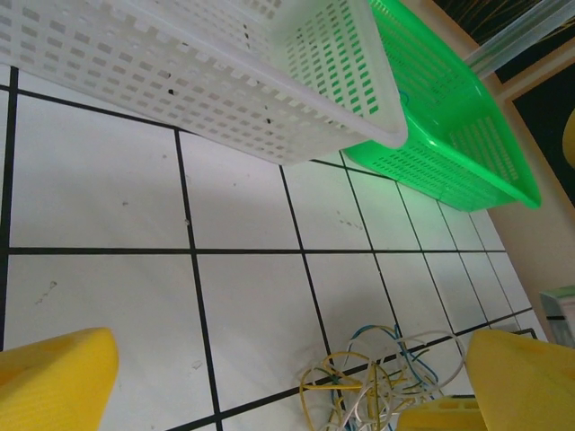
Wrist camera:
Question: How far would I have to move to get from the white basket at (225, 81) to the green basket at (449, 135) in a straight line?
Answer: 21.9 inches

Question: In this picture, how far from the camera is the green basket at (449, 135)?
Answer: 25.4 inches

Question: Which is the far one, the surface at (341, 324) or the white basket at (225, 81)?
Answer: the surface at (341, 324)

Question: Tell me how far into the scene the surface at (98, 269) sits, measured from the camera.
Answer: 7.6 inches

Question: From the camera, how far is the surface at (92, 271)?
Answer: 7.5 inches

